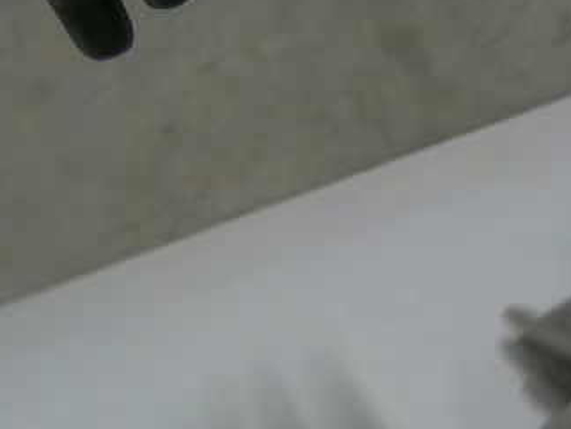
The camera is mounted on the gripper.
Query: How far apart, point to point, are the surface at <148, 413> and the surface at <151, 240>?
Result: 313 millimetres.
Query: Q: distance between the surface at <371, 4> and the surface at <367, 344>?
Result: 404 millimetres.
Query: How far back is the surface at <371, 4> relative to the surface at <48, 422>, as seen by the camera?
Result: 250 millimetres.
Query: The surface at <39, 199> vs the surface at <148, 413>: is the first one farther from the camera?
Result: Yes.
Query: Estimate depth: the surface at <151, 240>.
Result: 674 millimetres.
